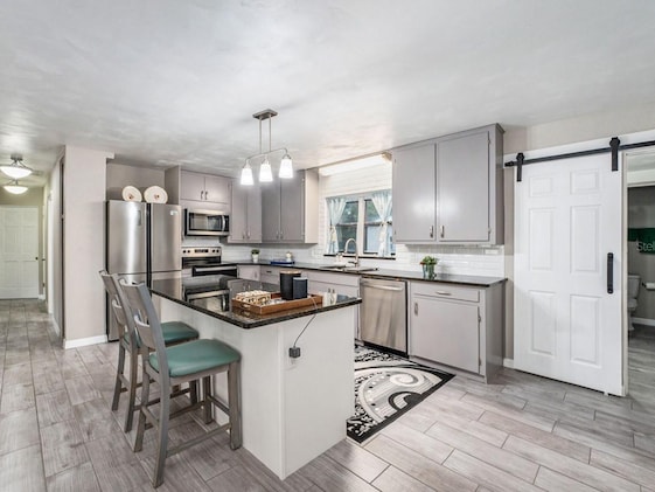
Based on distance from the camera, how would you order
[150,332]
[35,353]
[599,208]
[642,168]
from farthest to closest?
1. [642,168]
2. [35,353]
3. [599,208]
4. [150,332]

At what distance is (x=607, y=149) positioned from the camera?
296cm

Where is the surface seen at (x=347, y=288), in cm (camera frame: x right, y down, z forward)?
(24, 51, 419)

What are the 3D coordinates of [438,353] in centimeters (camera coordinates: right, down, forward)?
(109, 106, 342)

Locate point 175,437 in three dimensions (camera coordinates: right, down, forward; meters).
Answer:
(-1.00, 1.26, 2.23)

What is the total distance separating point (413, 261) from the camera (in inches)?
170

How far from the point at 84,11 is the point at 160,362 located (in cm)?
178

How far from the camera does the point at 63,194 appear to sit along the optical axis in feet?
13.6

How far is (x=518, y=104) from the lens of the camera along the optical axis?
284 centimetres

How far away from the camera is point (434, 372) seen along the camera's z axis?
3377mm

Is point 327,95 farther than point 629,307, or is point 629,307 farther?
point 629,307

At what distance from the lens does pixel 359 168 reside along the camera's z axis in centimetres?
492

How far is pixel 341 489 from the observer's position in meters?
1.79

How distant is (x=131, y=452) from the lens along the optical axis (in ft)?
6.72

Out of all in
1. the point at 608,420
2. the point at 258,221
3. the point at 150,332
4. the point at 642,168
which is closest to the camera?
the point at 150,332

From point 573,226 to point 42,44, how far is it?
161 inches

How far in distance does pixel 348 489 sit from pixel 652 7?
2.79m

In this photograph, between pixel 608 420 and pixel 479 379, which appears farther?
pixel 479 379

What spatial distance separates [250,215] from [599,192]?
4.72 metres

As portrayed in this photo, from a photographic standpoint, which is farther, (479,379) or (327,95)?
(479,379)

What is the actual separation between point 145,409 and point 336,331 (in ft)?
4.06

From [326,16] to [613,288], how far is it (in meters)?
3.05

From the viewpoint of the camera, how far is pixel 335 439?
215 centimetres
